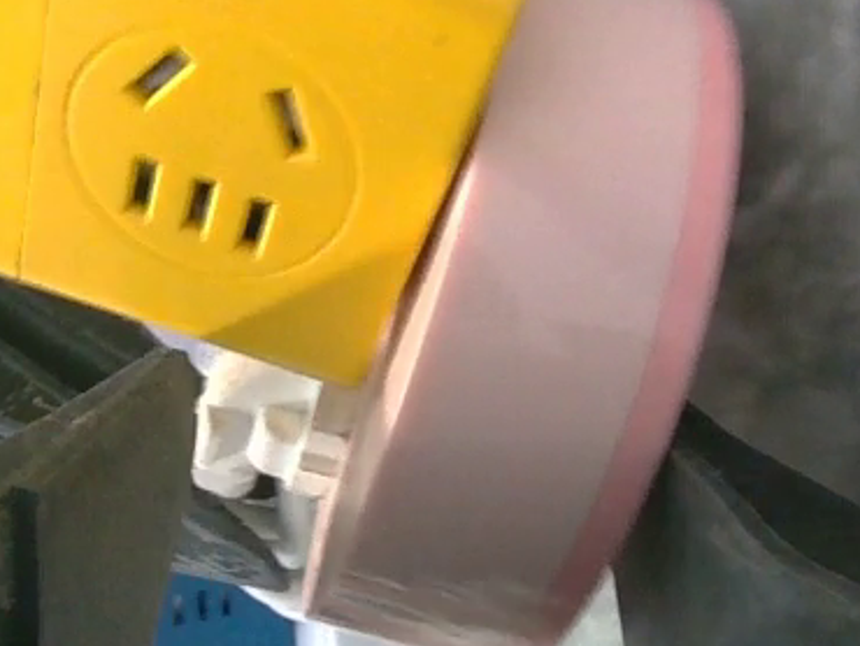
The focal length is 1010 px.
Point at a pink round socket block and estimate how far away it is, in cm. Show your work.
Location: (526, 391)
Edge pixels: (424, 269), (689, 382)
Apparent size = √((689 − 424)² + (382 − 269)²) = 288 px
Actual size ≈ 2.9 cm
Depth = focal length × actual size ÷ apparent size = 1010 × 2.9 ÷ 288 = 10.2 cm
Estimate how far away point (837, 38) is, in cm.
13.0
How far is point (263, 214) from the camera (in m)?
0.107
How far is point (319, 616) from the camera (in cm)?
12.1
